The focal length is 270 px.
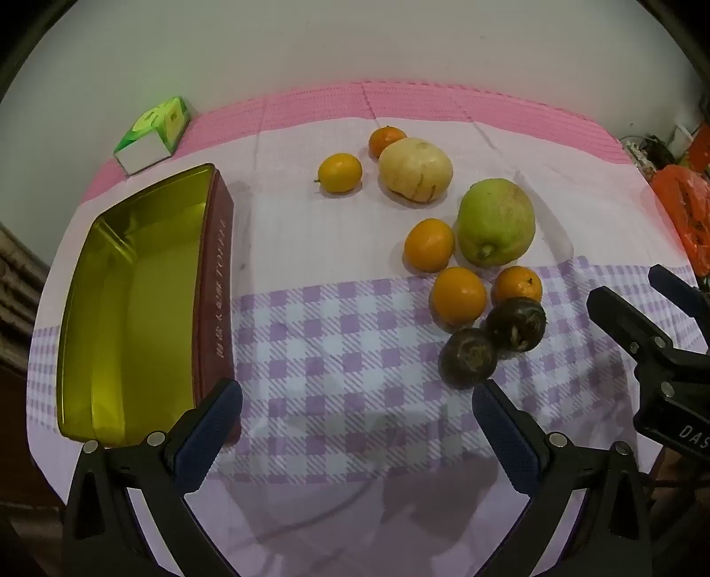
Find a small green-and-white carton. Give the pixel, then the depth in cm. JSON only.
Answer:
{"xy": [153, 133], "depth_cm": 24.9}

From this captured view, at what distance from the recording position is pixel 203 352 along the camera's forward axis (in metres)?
0.14

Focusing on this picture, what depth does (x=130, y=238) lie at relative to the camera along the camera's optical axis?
8.96 inches

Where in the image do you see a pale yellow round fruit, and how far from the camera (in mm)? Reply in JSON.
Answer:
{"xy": [415, 170], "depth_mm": 197}

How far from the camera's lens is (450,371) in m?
0.15

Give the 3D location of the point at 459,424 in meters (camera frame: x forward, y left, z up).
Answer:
(0.152, -0.066, -0.079)

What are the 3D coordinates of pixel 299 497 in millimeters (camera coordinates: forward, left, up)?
(136, 35, -124)

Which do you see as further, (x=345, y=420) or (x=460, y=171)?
(x=460, y=171)

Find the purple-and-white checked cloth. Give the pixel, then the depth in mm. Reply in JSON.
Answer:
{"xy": [337, 337], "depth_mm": 179}

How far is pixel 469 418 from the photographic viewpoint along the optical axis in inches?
6.06

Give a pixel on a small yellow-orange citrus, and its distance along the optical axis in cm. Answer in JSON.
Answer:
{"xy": [340, 172], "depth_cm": 21.3}

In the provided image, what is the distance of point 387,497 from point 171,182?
312 millimetres

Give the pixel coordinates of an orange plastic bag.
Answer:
(686,213)

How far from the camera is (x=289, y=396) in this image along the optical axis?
6.47 inches

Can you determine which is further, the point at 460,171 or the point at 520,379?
the point at 460,171

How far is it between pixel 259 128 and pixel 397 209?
239 mm

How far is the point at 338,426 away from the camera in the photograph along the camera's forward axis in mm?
155

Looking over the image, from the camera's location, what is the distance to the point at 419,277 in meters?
0.20

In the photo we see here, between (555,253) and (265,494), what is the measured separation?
30.7 centimetres

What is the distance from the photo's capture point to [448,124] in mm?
294

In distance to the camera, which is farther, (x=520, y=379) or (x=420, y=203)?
(x=420, y=203)

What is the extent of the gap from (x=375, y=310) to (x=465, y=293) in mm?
62

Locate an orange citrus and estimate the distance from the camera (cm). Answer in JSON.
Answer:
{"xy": [429, 245], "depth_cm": 17.7}
